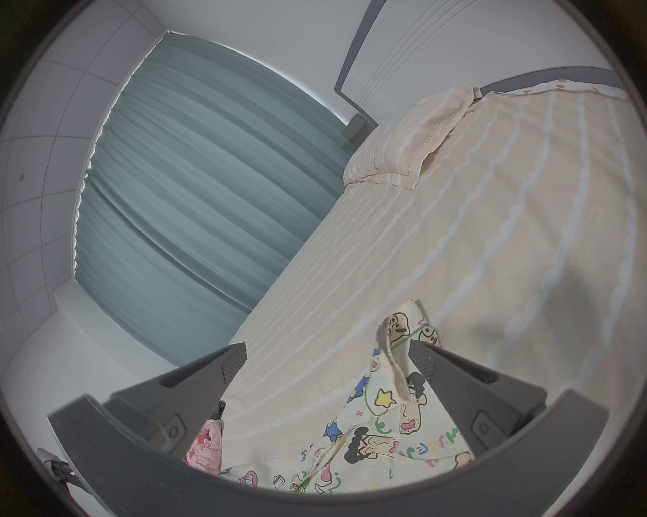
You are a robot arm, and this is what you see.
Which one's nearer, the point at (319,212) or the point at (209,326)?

the point at (319,212)

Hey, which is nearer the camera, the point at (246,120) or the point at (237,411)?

the point at (237,411)

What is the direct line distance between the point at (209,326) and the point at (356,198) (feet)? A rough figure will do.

6 feet

